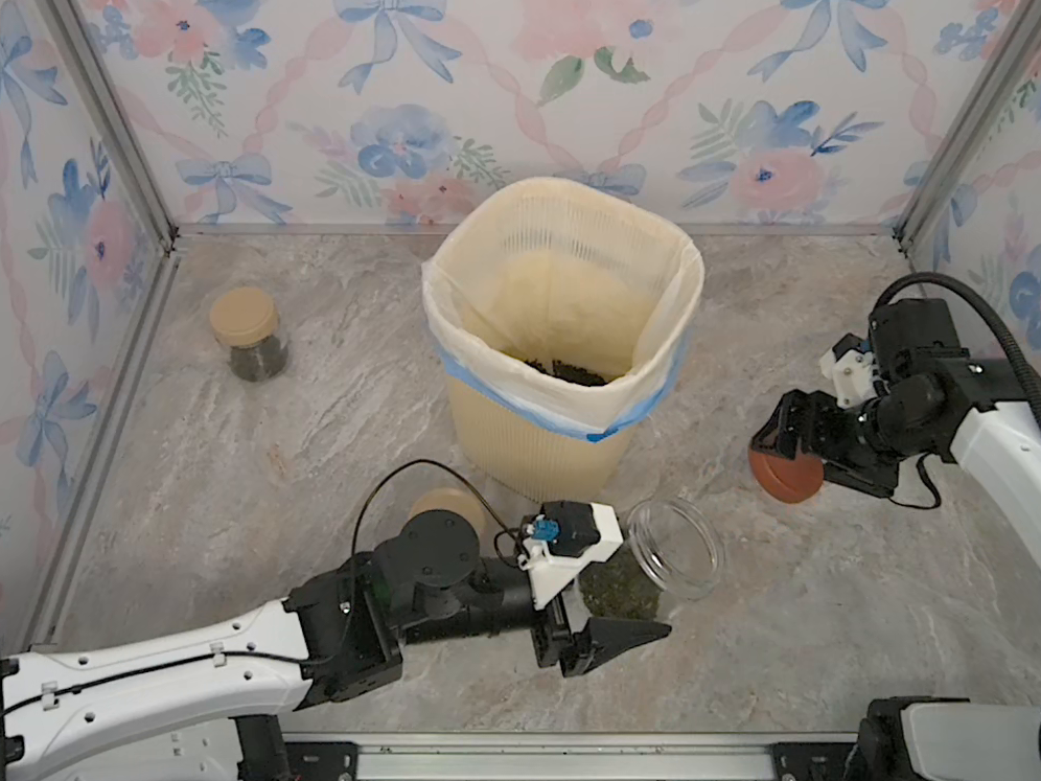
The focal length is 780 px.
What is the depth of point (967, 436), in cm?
56.6
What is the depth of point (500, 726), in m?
0.80
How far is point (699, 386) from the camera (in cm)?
105.7
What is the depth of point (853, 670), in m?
0.83
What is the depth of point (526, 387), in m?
0.72
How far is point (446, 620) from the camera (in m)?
0.55
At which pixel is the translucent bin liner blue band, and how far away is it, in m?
(564, 316), 0.997 m
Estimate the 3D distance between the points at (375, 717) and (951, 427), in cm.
60.9
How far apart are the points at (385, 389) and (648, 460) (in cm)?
35.8
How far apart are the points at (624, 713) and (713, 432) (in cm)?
36.6
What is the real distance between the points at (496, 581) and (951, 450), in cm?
35.6
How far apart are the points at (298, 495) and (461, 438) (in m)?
0.21
